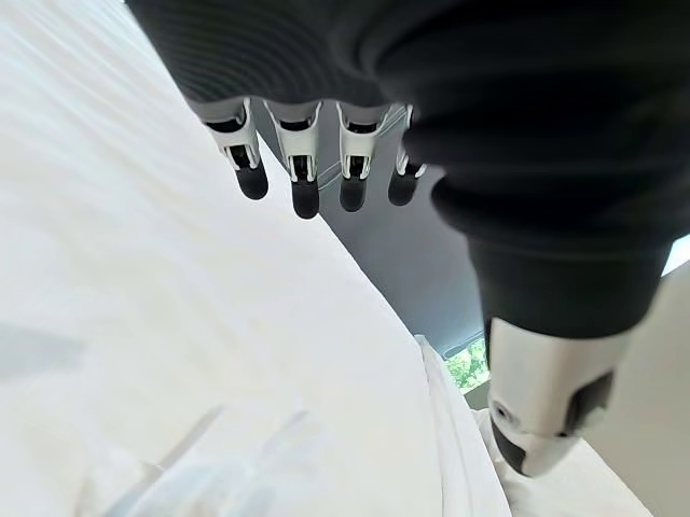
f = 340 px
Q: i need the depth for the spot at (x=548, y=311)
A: 64 mm.
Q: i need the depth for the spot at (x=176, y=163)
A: 383 mm.
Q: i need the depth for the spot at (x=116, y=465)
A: 163 mm.
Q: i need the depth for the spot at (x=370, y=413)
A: 390 mm.
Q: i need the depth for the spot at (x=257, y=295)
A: 348 mm.
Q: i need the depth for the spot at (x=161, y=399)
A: 201 mm.
